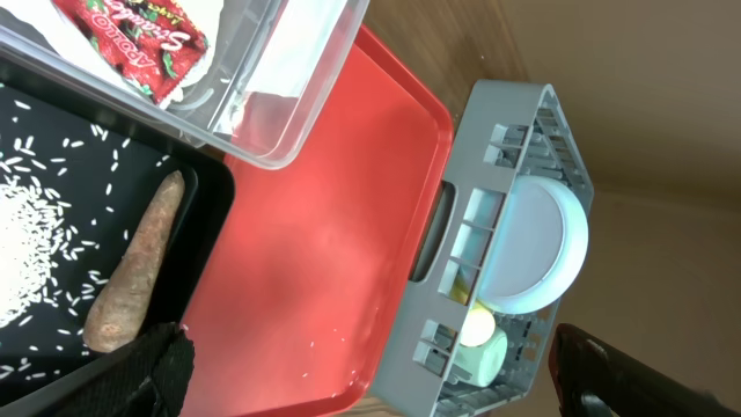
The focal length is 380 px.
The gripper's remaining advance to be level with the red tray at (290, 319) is 224 millimeters.
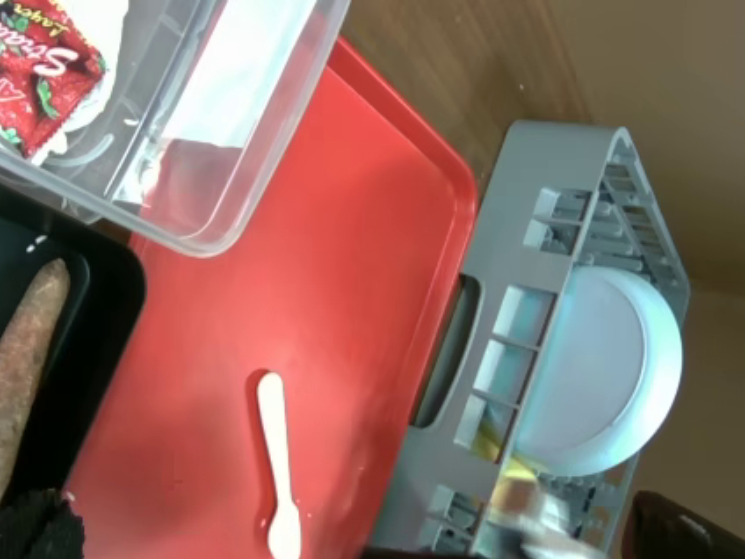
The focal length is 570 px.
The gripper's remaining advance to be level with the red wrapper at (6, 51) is 166 millimeters.
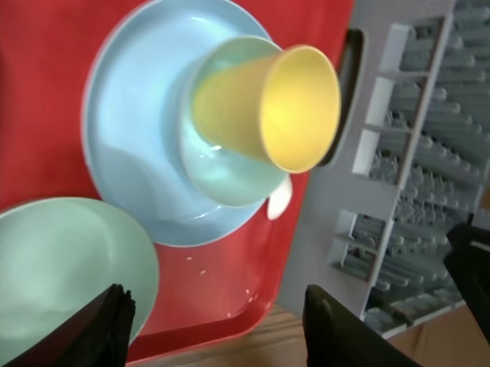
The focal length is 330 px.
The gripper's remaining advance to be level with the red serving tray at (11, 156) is 107 millimeters.
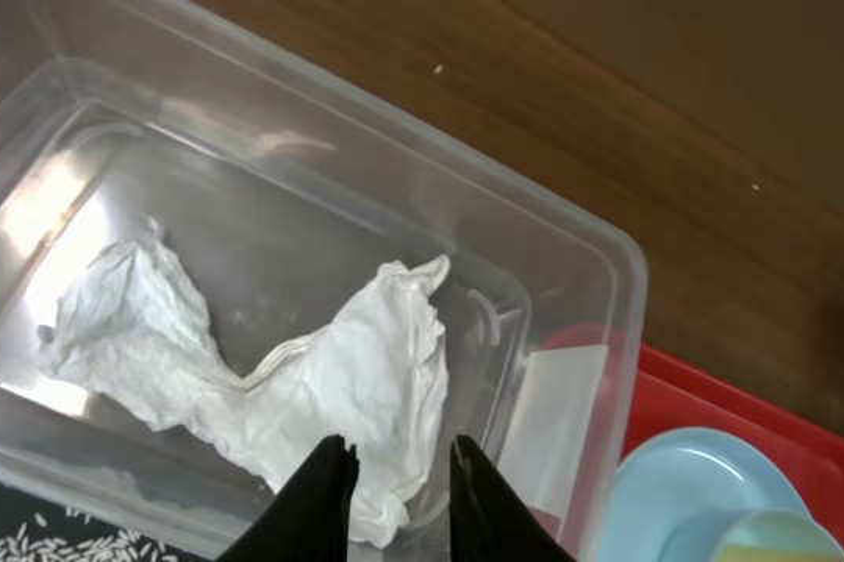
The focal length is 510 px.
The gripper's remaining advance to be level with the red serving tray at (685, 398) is 206 millimeters.
